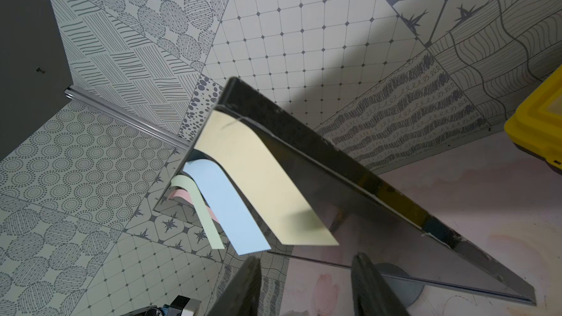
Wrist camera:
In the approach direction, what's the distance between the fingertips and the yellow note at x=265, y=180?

roughly 2.5 centimeters

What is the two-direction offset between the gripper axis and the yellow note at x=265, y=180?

left by 2.0 centimeters / up by 2.5 centimeters

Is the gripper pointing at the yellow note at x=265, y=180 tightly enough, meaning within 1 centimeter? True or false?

false

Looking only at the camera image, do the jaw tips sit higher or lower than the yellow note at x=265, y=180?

lower

